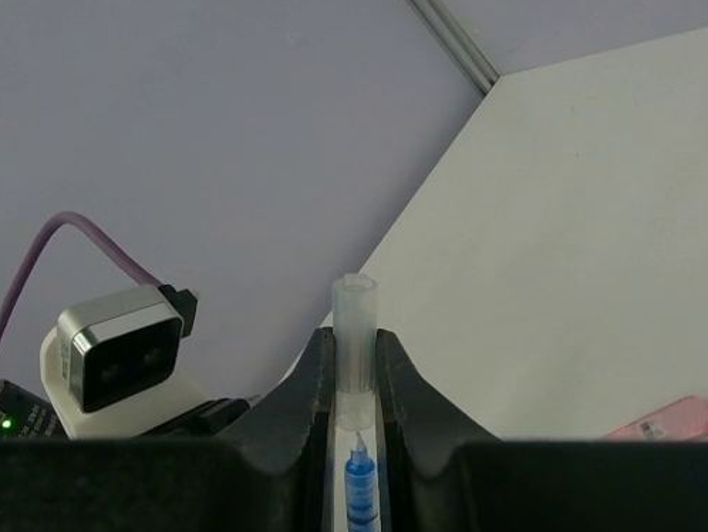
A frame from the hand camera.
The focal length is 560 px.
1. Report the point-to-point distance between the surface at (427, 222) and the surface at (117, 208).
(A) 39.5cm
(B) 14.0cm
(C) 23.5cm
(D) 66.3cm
(A)
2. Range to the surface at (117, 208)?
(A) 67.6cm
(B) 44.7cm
(A)
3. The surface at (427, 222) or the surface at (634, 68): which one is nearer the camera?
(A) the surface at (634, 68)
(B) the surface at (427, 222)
(A)
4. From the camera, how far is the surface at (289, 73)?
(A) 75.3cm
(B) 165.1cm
(A)
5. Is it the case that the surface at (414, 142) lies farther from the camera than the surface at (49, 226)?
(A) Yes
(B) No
(A)
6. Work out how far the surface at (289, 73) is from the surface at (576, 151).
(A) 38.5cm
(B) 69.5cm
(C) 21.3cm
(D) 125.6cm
(A)
